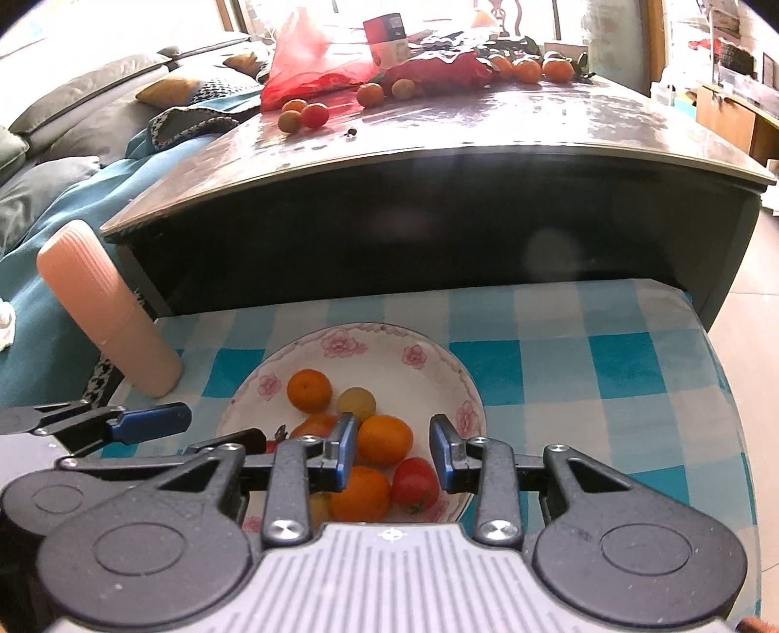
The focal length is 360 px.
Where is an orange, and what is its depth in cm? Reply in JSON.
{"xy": [309, 390], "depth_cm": 24.9}
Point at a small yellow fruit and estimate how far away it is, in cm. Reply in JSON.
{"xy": [358, 400], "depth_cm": 23.6}
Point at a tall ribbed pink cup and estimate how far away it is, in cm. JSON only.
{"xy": [112, 315], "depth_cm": 23.8}
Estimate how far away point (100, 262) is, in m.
0.218
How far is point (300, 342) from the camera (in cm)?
27.8
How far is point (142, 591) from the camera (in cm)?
3.4
